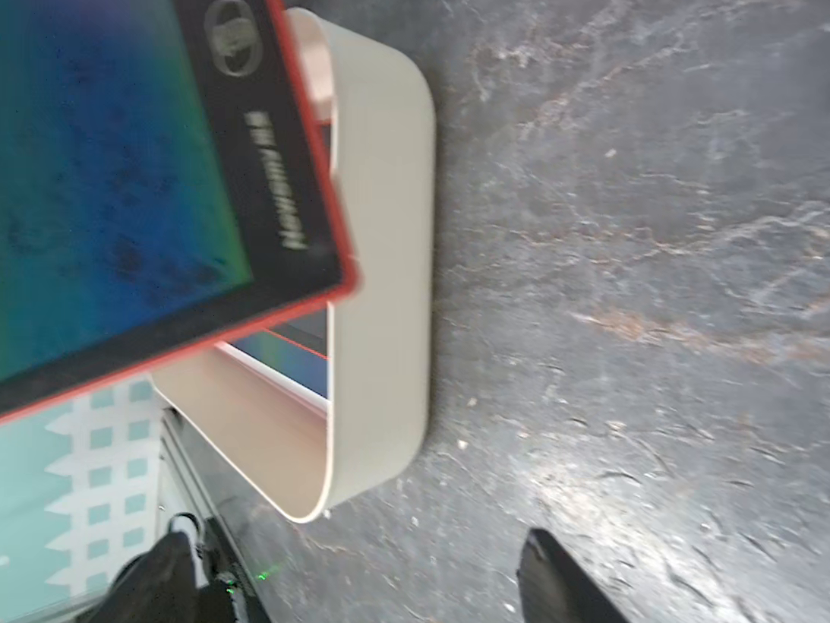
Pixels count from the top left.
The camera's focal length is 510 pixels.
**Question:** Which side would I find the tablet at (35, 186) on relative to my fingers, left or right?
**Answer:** left

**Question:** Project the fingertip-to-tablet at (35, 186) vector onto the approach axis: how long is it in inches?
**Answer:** approx. 3.6 inches

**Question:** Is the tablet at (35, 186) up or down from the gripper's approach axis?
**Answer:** up

